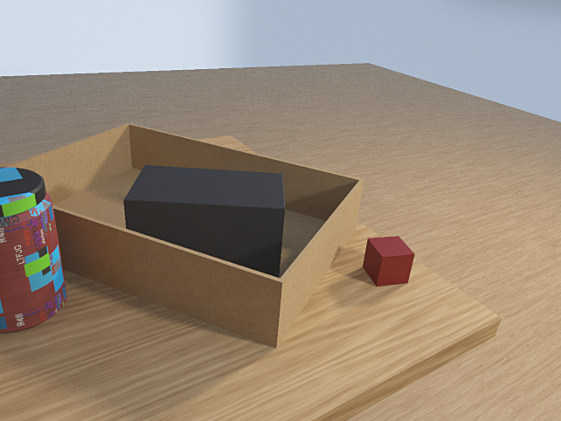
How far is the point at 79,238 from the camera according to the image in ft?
1.630

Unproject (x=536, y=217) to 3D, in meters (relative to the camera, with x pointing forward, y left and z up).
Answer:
(2.599, -1.428, -0.036)

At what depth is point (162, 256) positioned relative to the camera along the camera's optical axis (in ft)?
1.499

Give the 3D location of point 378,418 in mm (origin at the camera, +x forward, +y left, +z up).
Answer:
(1347, -280, -593)

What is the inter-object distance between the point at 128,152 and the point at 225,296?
40.6 cm

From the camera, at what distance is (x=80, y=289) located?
1.642 ft

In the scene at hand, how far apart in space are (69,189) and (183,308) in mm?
302

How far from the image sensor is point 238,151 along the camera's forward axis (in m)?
0.681

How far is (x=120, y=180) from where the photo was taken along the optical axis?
73.2 centimetres

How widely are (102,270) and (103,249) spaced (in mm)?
27

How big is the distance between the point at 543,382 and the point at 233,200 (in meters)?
1.464

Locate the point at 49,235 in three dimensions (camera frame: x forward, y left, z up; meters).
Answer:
(0.428, 0.203, -0.022)

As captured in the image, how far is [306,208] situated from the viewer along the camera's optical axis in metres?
0.671

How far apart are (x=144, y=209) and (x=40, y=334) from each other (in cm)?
14.8

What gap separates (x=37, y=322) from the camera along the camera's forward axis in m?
0.442

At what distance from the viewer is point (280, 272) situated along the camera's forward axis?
54.7 cm

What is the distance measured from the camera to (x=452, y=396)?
1436 millimetres

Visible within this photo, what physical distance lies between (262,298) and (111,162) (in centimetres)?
41.7
